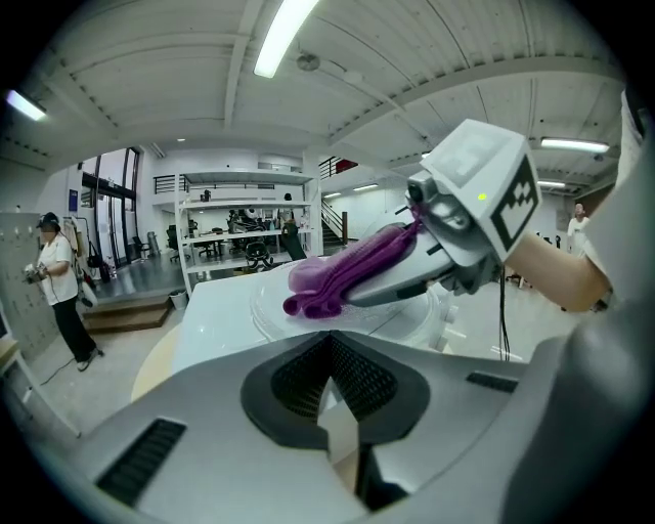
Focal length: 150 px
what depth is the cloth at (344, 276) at 0.5 feet
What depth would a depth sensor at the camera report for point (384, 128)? 7.3 feet
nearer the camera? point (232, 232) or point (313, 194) Point (232, 232)
